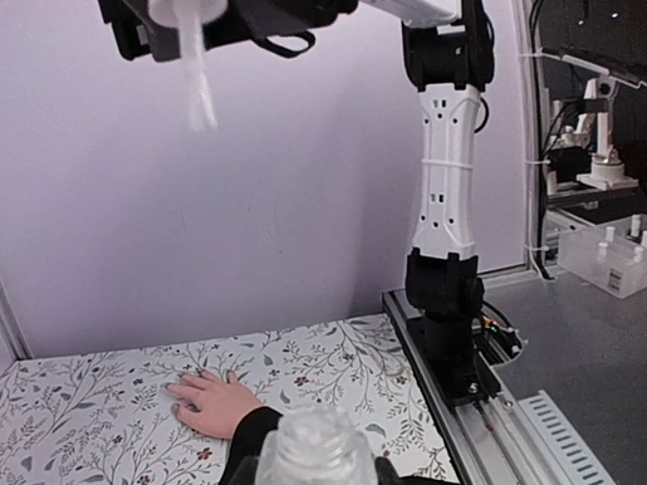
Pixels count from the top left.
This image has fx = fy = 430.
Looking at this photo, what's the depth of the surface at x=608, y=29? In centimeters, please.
286.4 cm
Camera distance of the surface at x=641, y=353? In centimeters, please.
44.3 cm
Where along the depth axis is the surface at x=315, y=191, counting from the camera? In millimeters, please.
677 mm
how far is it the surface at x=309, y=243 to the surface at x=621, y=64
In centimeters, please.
61.0 cm
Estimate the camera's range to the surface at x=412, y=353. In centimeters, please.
55.3 cm
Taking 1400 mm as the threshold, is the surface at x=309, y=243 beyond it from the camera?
no
